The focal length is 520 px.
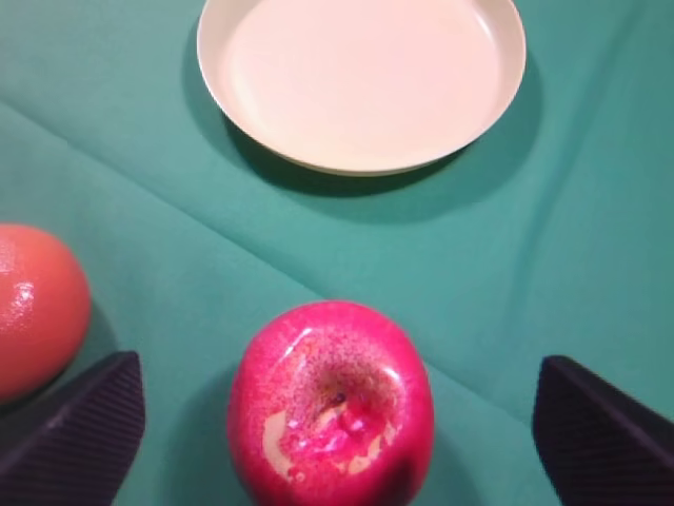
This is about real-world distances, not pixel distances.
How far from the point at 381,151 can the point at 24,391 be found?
20.2 centimetres

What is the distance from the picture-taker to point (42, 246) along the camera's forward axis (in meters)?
0.219

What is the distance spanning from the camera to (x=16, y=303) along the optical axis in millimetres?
201

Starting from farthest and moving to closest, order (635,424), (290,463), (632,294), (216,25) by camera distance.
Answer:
1. (216,25)
2. (632,294)
3. (290,463)
4. (635,424)

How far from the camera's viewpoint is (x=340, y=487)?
0.517 ft

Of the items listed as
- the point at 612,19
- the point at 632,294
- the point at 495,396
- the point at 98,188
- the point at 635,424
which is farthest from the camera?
the point at 612,19

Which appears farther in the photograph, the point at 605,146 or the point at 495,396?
the point at 605,146

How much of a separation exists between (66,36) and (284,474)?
0.979 ft

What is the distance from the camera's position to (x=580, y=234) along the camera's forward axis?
27.0 centimetres

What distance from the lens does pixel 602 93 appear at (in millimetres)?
309

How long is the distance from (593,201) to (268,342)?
7.75 inches

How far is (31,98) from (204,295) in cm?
16.4

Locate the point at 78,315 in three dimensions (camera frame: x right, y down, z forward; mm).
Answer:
(-109, 30, 222)

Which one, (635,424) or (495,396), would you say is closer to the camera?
(635,424)

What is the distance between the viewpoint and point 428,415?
0.173 metres

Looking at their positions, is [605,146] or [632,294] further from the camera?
[605,146]

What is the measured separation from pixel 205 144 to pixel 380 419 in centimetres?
18.9

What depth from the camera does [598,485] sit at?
0.094 m

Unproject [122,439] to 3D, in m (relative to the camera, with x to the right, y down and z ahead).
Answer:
(-0.044, 0.040, 0.109)

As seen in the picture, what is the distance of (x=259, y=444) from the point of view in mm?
162

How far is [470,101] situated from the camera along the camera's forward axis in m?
0.299

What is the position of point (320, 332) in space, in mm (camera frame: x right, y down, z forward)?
(-5, 30, 177)

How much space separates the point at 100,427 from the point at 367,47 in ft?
0.905
